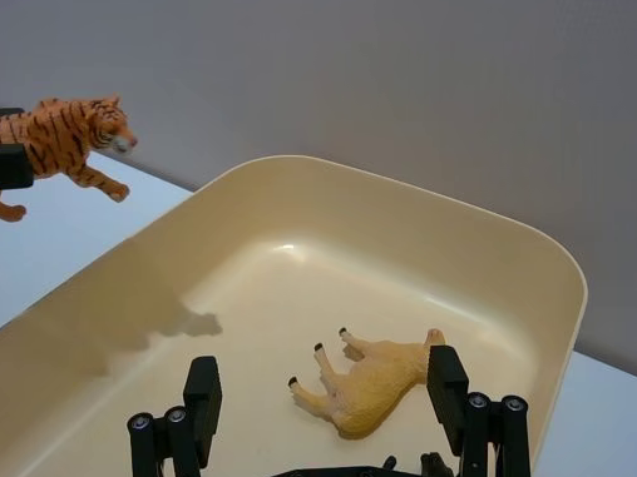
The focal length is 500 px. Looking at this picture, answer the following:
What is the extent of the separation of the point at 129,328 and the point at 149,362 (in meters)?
0.027

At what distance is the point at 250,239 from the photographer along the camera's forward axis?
1.294ft

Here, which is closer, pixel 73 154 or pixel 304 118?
pixel 73 154

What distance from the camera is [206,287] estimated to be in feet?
1.205

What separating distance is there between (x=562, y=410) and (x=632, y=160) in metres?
0.148

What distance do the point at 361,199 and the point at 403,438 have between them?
16.4 cm

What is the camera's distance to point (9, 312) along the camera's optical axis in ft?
1.236

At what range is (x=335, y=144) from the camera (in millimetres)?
353

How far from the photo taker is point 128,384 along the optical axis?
0.314m

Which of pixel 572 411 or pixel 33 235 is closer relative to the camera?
pixel 572 411

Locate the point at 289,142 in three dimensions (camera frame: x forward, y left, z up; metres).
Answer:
(0.378, 0.022, 0.073)

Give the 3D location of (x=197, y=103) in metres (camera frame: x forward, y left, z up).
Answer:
(0.410, 0.100, 0.111)

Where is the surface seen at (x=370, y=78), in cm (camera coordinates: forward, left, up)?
(30.5, -3.1, 9.7)

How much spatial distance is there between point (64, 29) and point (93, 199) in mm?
156

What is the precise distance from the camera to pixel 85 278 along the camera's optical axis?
0.286 m

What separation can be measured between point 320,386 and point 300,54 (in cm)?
21.4

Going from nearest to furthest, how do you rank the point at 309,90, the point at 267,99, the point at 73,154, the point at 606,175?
1. the point at 73,154
2. the point at 606,175
3. the point at 309,90
4. the point at 267,99

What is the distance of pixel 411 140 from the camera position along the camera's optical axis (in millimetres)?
314

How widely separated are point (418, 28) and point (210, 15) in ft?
0.514

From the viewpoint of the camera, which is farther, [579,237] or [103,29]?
[103,29]

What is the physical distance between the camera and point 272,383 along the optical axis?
0.314 m

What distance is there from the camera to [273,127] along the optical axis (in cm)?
37.7

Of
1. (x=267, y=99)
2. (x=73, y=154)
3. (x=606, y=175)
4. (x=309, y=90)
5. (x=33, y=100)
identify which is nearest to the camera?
(x=73, y=154)
